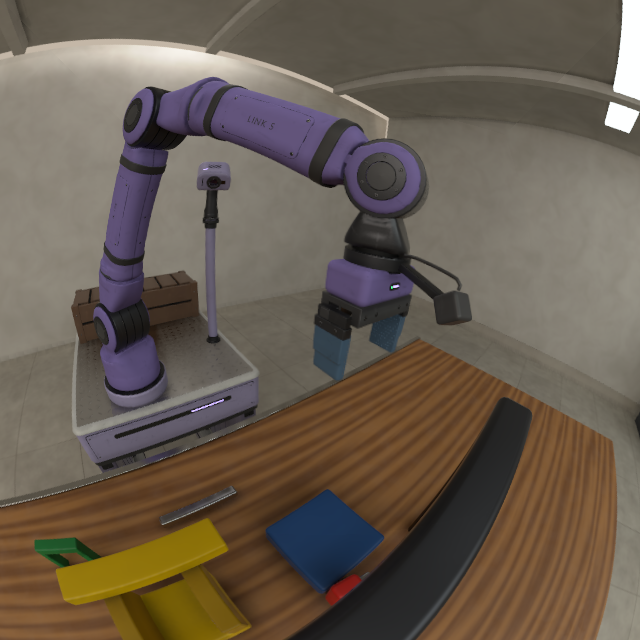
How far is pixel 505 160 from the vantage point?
2.667 m

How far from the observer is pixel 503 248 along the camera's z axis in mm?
3063

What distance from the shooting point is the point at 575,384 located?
8.140 ft

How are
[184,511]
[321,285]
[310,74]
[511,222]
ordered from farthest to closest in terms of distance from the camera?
[321,285] → [511,222] → [310,74] → [184,511]

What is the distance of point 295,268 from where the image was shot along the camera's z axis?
4090 mm

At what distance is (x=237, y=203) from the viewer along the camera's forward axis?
9.988ft

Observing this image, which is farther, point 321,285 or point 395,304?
point 321,285

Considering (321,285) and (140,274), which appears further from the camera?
(321,285)

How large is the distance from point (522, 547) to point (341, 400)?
2.207ft

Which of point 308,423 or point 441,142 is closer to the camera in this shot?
point 308,423

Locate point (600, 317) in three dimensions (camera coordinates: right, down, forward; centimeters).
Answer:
(355.6, -3.2, 216.3)

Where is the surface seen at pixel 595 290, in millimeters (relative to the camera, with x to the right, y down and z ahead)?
(3453, -370, 2172)

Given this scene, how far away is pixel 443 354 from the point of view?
1148mm

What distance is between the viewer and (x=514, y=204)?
2.778 metres

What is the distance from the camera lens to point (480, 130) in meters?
2.761

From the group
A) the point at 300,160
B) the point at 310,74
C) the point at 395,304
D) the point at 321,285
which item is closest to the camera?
the point at 300,160

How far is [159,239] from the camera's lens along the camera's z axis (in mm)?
2570

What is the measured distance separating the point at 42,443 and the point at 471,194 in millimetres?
5328

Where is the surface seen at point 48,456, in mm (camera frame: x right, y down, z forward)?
(-1806, 908, 1004)

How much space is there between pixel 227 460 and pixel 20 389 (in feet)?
8.724

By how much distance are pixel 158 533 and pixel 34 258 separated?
3006 mm

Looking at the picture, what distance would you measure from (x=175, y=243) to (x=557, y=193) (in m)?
4.727

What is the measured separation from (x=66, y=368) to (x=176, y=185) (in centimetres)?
221.4
